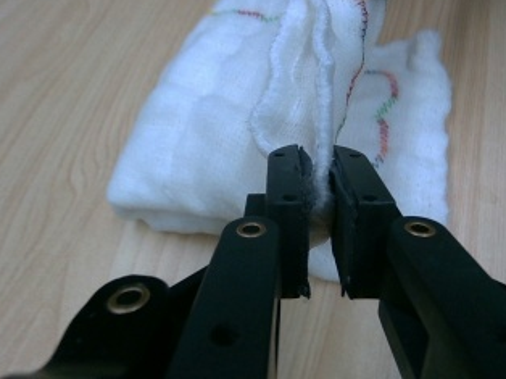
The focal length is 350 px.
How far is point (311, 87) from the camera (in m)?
0.105
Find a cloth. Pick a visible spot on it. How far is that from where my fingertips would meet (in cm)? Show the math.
Where the fingertips would meet: pixel (305, 170), depth: about 10.8 cm
Cloth: pixel (279, 78), depth: about 10.3 cm
Forward = object depth - fingertip depth = 10.3 - 10.8 = -0.5 cm
Right of the fingertips: about -0.8 cm
Down from the fingertips: about -2.7 cm
Total distance = sqrt(forward^2 + right^2 + down^2) = sqrt((-0.5)^2 + (-0.8)^2 + (-2.7)^2) = 2.9 cm
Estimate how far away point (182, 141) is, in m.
0.144
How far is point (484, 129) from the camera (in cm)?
17.3
